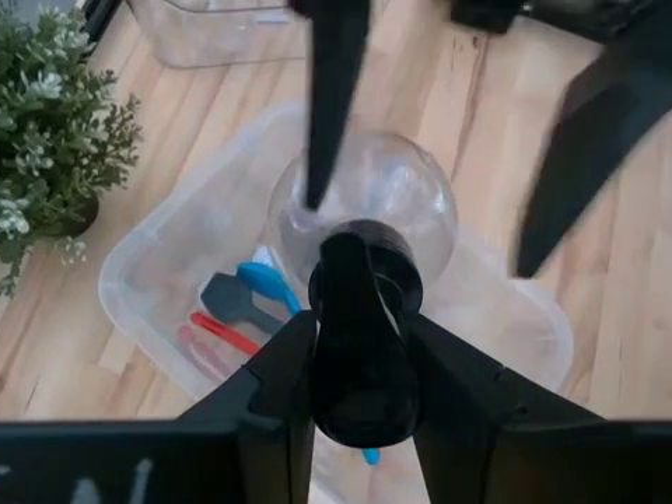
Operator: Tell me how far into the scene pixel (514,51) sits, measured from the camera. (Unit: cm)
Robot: About 53.1cm.
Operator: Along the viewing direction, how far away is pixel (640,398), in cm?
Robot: About 44.7cm.
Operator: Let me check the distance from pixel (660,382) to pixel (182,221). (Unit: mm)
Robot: About 475mm.
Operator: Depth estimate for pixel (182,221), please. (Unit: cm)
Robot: About 28.8cm.
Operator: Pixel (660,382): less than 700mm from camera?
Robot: Yes.
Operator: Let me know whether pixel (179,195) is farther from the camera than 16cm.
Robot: Yes.
